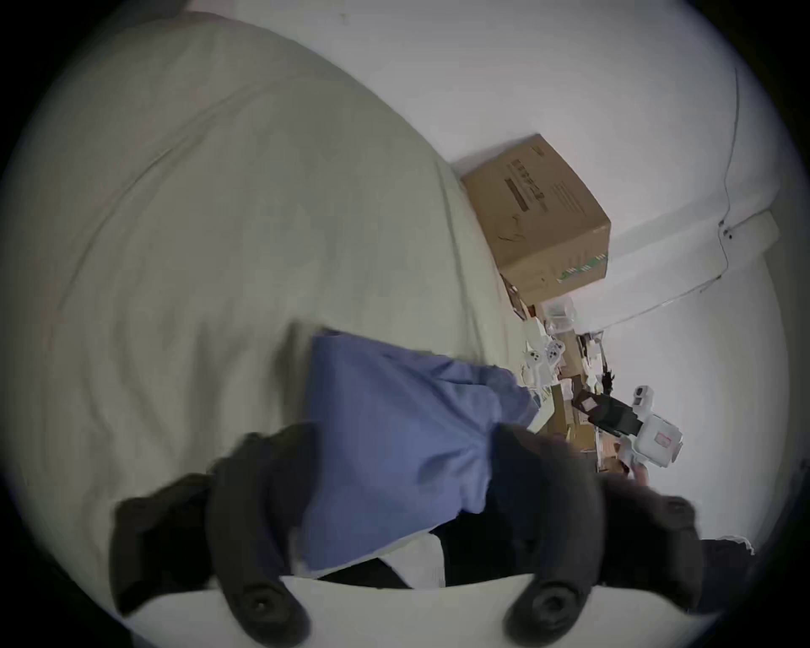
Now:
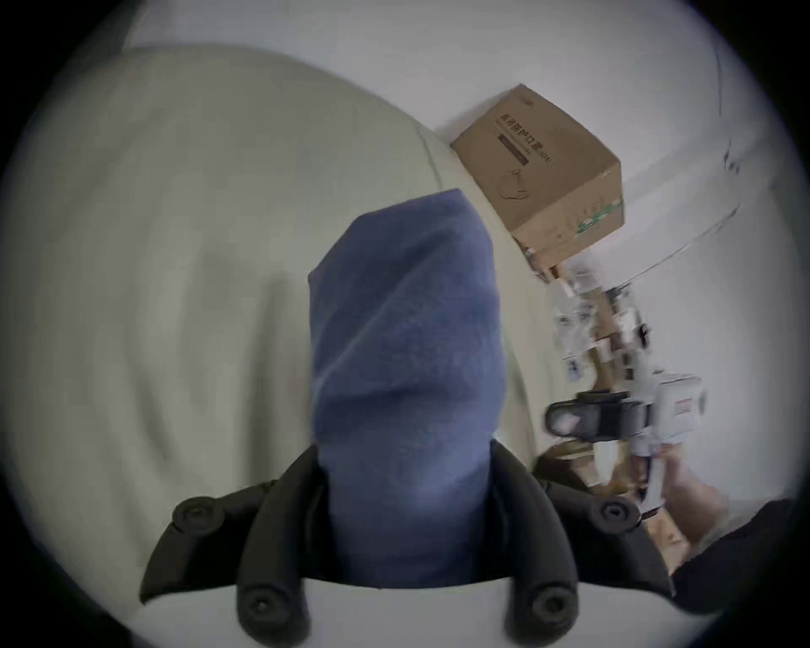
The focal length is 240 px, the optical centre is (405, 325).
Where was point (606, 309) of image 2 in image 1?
[576, 352]
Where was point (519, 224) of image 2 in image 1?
[508, 263]
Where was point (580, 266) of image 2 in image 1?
[557, 309]
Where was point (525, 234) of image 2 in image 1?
[511, 273]
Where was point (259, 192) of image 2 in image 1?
[327, 212]
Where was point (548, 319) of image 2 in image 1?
[519, 351]
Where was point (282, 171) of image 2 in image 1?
[342, 196]
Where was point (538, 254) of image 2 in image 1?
[520, 292]
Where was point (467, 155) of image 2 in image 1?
[474, 192]
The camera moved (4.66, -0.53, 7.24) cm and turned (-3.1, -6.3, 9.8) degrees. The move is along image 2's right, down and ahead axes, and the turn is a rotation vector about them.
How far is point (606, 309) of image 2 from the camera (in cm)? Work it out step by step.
Match in image 1: (576, 352)
Lens distortion: too large to triangulate
Depth ≈ 133.5 cm
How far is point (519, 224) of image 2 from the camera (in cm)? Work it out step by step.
Match in image 1: (508, 263)
Lens distortion: too large to triangulate
Depth ≈ 71.9 cm
